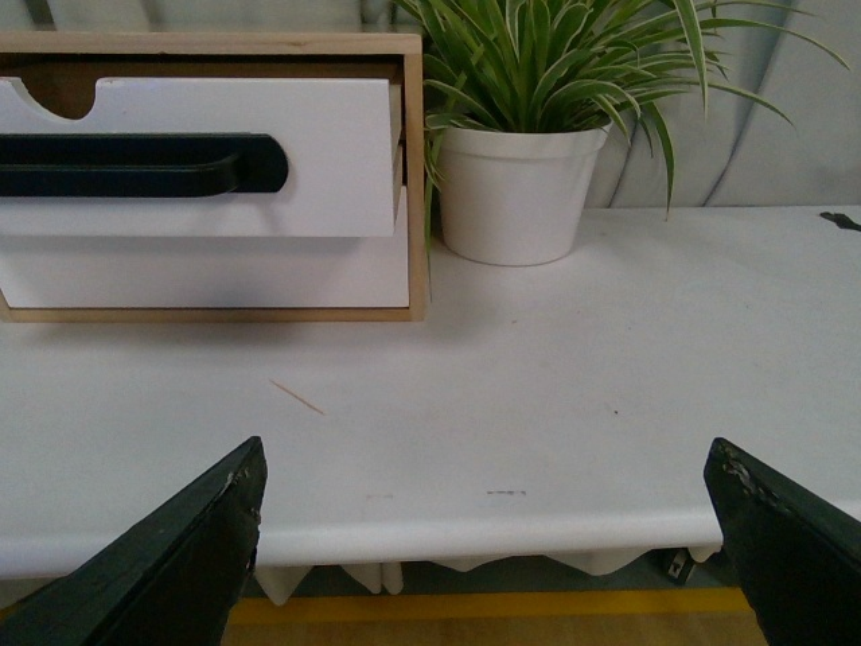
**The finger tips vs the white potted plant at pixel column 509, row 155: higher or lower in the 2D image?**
lower

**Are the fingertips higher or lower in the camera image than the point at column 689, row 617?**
higher

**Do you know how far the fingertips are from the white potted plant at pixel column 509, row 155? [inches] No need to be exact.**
16 inches

